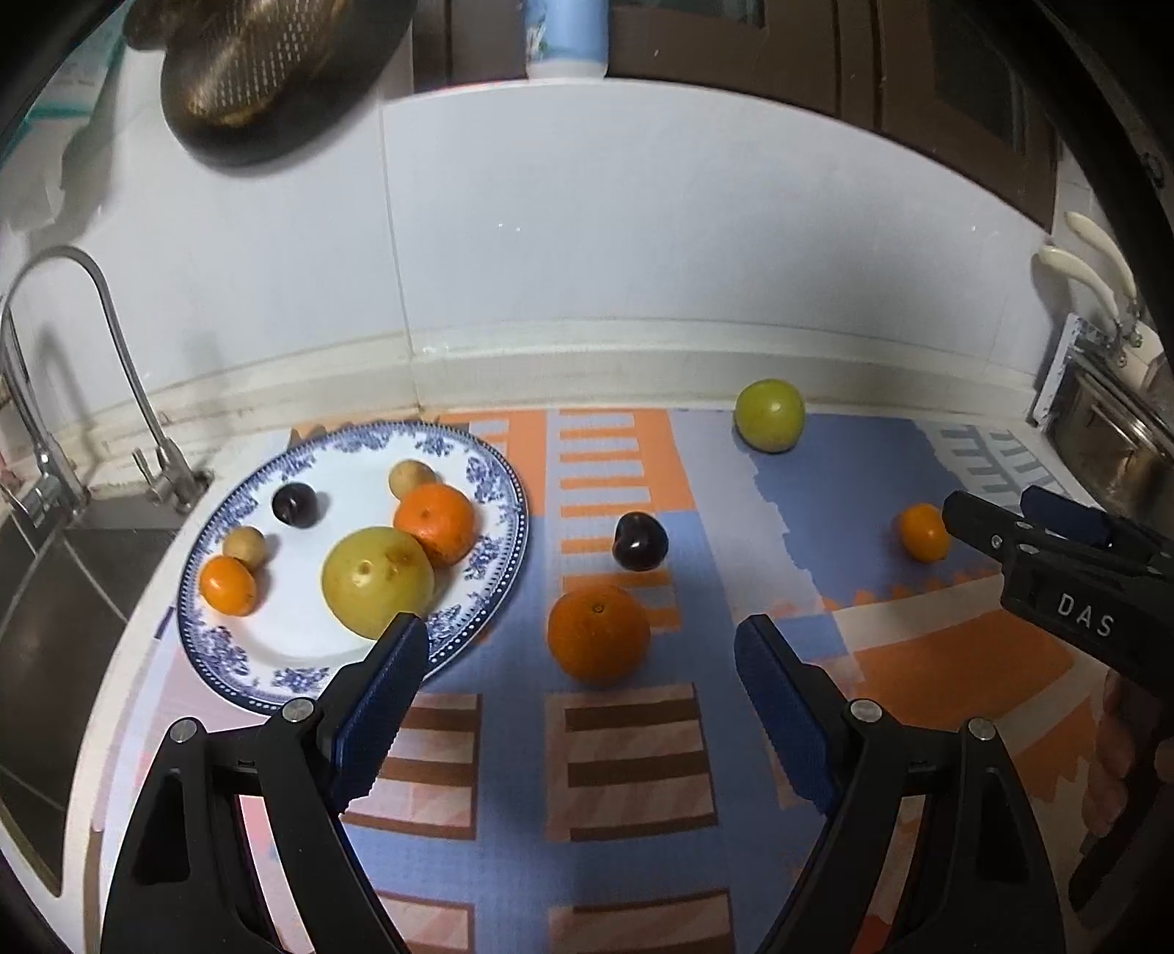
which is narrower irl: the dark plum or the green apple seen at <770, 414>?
The dark plum.

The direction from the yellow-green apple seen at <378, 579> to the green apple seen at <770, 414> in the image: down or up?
Up.

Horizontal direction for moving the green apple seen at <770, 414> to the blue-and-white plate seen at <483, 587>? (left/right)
Left.

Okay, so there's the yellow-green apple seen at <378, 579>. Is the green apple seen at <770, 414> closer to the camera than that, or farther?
Farther.

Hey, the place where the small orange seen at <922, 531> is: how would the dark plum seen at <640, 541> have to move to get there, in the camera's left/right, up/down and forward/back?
Right by 16.7 centimeters, up by 0.1 centimeters, back by 0.5 centimeters.

